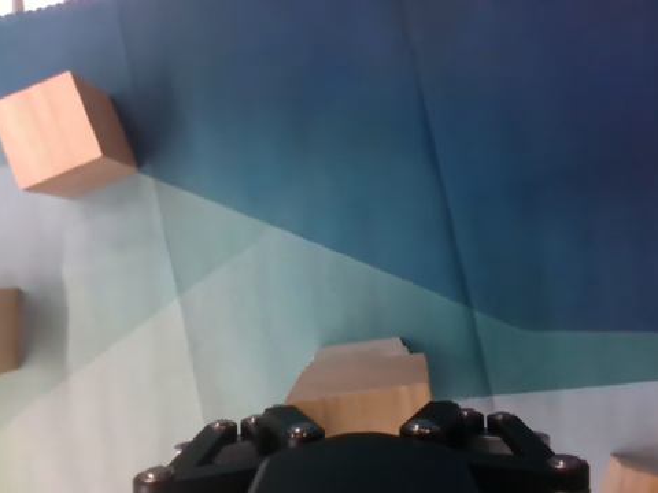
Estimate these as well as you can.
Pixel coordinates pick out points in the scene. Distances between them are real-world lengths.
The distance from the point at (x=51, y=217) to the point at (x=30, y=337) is 8.9 cm.
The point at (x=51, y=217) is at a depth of 47.2 cm.
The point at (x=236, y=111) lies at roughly 46.3 cm from the camera.
